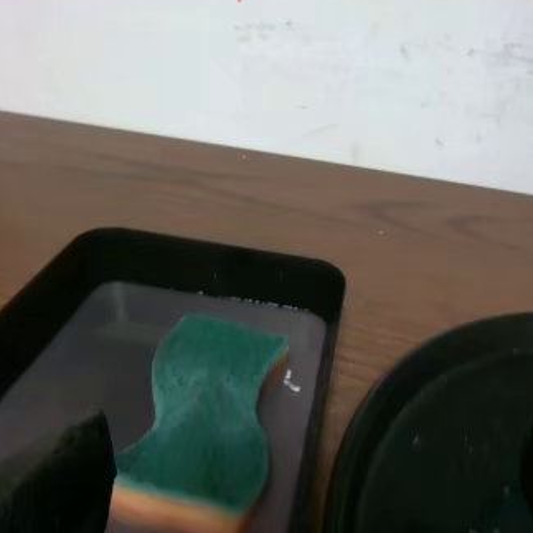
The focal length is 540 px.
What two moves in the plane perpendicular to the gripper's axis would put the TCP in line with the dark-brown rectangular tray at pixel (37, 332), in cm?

left: 17.2, down: 11.6

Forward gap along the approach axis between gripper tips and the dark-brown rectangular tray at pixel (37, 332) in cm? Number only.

19.8

